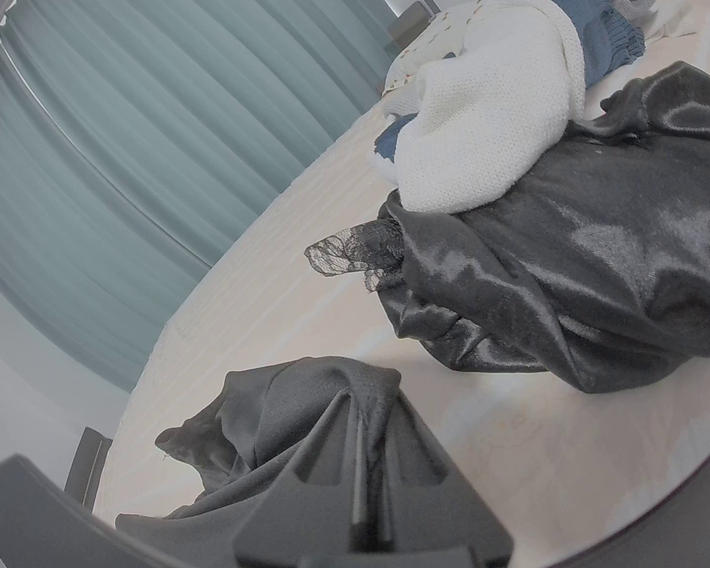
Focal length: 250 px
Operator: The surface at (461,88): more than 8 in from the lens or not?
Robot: No.
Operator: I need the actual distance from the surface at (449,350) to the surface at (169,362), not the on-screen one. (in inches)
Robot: 29 in.
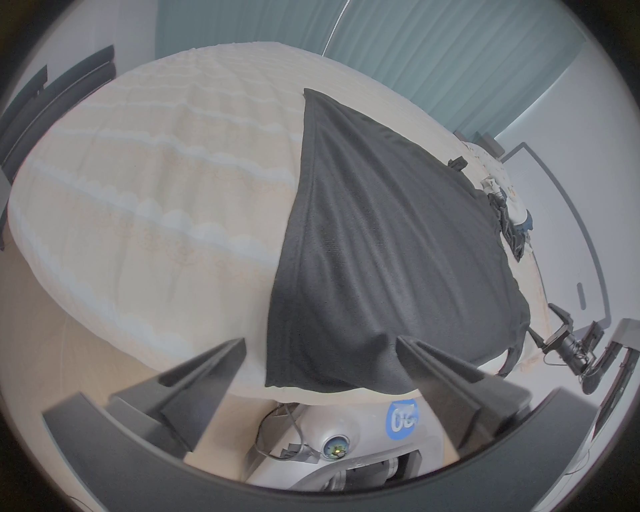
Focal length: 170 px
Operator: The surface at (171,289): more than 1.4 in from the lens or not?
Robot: Yes.
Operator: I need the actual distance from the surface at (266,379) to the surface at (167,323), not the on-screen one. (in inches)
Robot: 3 in.
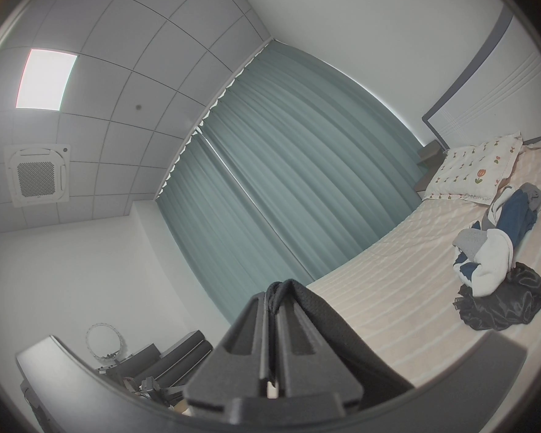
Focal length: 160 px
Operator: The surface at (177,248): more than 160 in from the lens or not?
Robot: No.
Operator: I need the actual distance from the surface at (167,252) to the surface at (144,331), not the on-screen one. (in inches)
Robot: 49 in.
